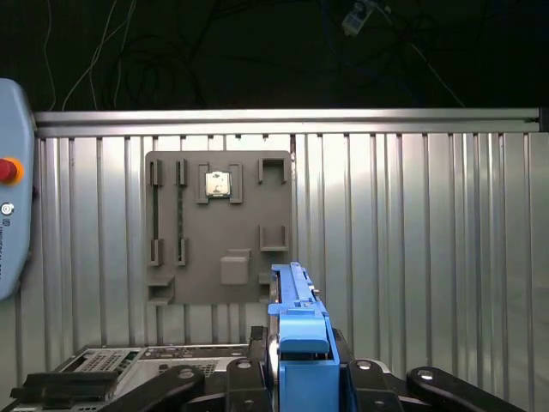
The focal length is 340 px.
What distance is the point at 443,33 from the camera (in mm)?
1371

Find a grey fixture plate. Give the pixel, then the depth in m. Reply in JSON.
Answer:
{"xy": [219, 227], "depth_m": 0.484}

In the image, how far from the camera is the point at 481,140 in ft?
1.70

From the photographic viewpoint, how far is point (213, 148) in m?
0.50

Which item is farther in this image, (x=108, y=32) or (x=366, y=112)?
(x=108, y=32)

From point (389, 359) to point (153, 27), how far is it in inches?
55.19

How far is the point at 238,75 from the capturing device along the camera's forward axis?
52.47 inches

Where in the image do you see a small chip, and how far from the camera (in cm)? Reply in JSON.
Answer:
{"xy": [216, 182], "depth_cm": 47.4}

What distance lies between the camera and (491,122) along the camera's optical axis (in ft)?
1.69

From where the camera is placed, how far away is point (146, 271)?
0.47m

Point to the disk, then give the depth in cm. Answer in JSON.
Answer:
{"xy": [298, 330], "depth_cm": 12.1}

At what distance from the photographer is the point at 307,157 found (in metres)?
0.50

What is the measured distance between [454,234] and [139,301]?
0.48 metres

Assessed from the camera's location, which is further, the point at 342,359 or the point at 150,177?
the point at 150,177

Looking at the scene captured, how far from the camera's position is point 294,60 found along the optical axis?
1.34 metres

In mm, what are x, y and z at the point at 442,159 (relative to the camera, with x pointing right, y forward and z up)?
(255, 513, 78)

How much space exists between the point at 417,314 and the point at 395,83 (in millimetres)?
1125

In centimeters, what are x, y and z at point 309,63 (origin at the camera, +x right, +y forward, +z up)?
(13.7, 134.6, 58.7)

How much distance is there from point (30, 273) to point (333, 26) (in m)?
1.33

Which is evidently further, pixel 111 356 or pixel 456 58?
pixel 456 58
